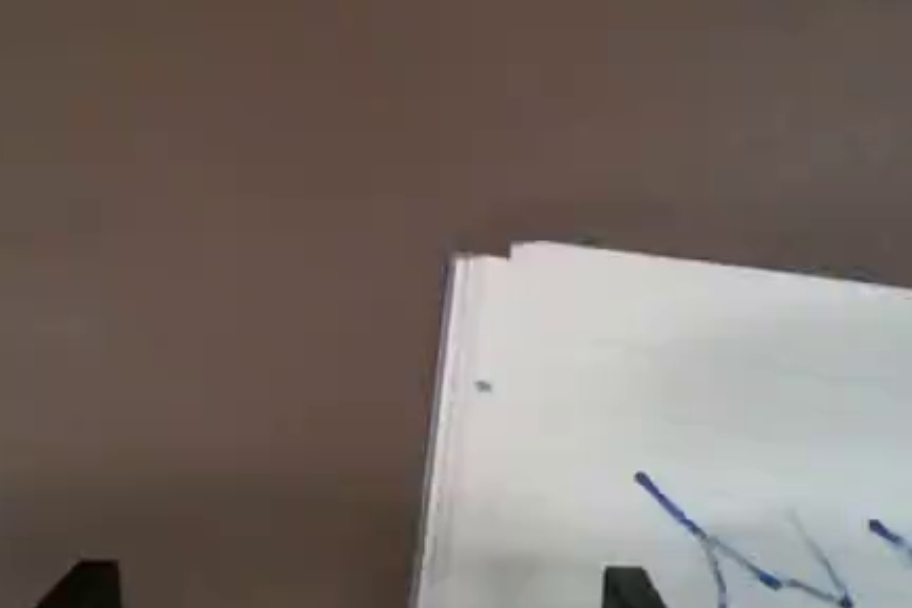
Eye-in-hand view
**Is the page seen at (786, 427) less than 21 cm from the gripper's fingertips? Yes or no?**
Yes

